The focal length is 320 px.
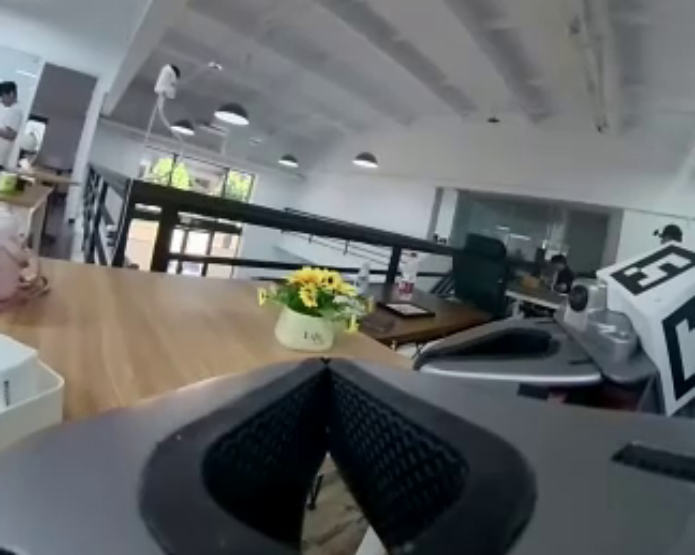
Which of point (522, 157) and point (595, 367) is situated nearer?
point (595, 367)

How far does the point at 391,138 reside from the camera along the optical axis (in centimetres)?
576.6

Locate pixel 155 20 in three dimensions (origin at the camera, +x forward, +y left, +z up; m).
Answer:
(1.645, 1.428, 1.823)

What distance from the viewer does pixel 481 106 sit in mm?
4734

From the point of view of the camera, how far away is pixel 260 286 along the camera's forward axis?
1.106 m

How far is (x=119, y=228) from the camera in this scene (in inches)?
36.88

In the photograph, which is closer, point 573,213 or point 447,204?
point 573,213

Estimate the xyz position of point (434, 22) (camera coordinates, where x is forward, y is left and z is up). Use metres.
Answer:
(2.915, -1.062, 2.875)

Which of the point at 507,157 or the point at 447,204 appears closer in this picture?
the point at 507,157

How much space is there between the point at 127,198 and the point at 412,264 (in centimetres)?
119.6

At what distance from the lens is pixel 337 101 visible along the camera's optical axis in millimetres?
5288

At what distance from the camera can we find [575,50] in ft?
8.267

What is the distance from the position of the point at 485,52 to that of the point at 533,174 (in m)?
2.331

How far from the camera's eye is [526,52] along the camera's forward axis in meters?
3.024

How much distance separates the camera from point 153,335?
1.825 ft

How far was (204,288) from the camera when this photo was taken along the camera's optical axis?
0.916 metres

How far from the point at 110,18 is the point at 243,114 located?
280.2cm

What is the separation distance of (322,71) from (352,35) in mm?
968

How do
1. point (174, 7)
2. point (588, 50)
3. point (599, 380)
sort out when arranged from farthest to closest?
point (588, 50)
point (174, 7)
point (599, 380)

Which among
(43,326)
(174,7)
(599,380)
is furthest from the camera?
(174,7)

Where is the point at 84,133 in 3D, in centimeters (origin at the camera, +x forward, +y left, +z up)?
(371.5, 404.0, 199.8)

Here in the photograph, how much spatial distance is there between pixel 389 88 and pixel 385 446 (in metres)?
5.603

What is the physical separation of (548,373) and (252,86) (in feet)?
20.669
